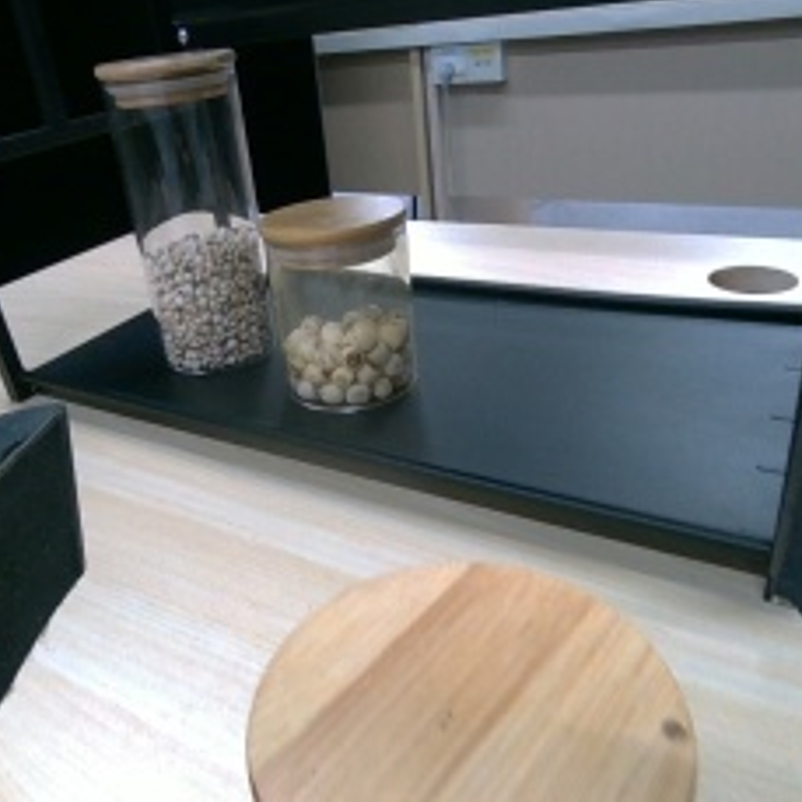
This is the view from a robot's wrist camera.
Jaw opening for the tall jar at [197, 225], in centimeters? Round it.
about 7 cm
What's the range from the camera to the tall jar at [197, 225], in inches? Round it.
about 16 in
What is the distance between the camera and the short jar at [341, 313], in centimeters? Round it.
about 35 cm
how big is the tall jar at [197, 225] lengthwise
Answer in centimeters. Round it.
about 17 cm
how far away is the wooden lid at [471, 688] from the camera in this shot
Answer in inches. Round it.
about 6 in
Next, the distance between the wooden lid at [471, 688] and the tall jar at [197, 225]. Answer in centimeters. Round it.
about 31 cm
